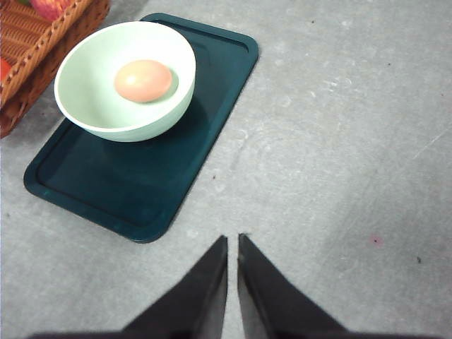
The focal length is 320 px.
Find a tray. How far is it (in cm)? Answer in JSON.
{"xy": [205, 120], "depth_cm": 34.4}
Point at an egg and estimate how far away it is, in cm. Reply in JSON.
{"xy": [143, 80], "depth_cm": 32.7}
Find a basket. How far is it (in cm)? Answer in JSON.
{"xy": [42, 49], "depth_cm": 31.5}
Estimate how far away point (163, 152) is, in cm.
33.1
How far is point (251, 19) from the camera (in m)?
0.409
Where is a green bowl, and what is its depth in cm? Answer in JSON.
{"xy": [92, 116], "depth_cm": 31.8}
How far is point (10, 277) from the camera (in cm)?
28.9
